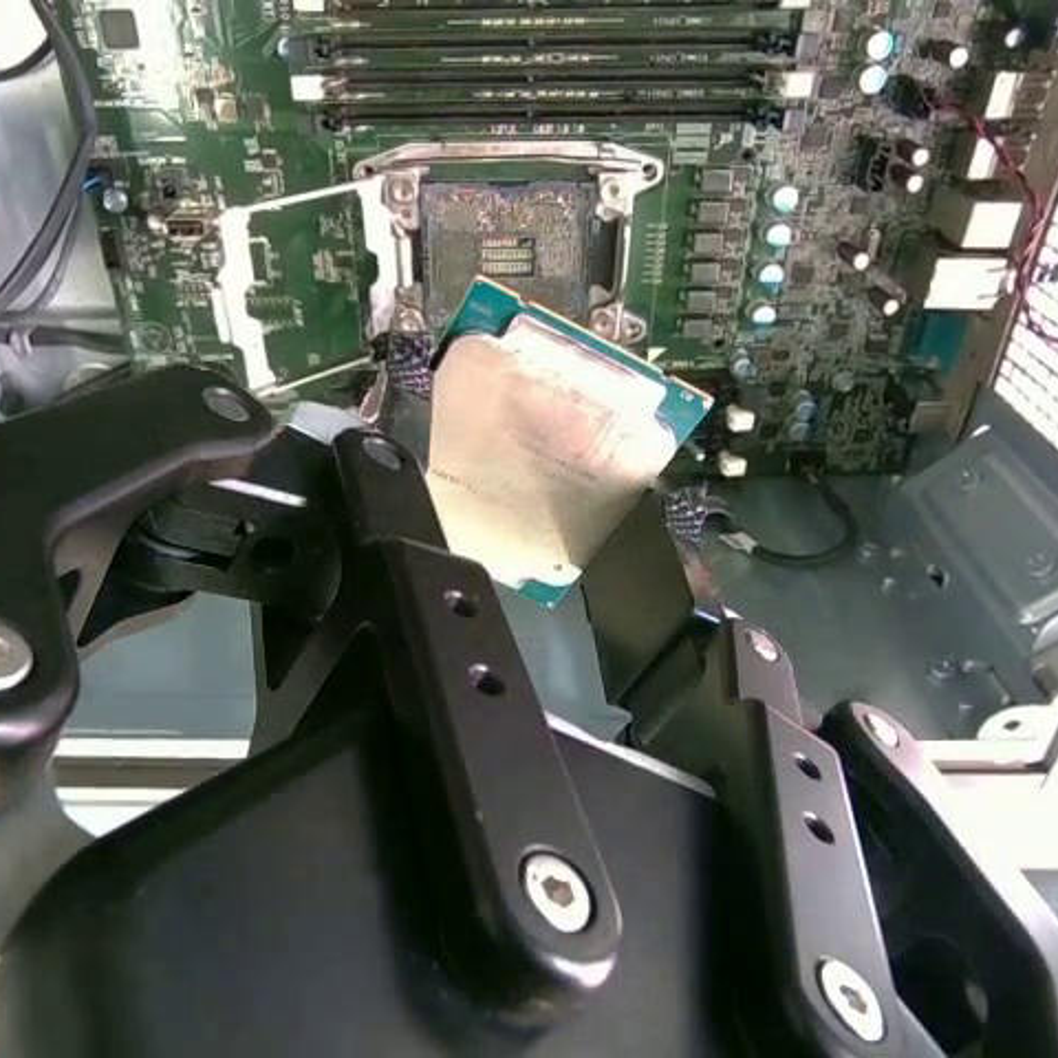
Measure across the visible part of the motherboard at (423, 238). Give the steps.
True size ≈ 30.0 cm
Edge pixels: (102, 238), (1015, 238)
Apparent size = 1015 - 102 = 913 px
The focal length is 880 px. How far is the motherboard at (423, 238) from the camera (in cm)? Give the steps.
Depth = focal length · true size / apparent size = 880 · 30.0 / 913 = 28.9 cm
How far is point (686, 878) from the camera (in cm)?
7.8
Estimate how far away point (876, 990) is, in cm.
6.8
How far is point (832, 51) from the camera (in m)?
0.266
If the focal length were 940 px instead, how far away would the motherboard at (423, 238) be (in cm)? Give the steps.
Depth = focal length · true size / apparent size = 940 · 30.0 / 913 = 30.9 cm
